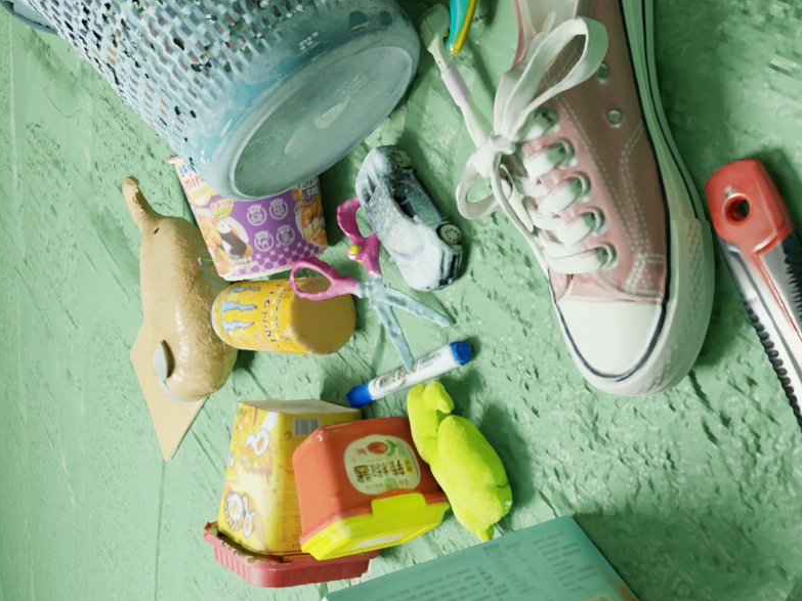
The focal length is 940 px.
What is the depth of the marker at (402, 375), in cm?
63.9
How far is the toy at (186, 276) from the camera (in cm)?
88.4
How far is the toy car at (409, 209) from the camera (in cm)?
59.8
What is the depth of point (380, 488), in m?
0.60
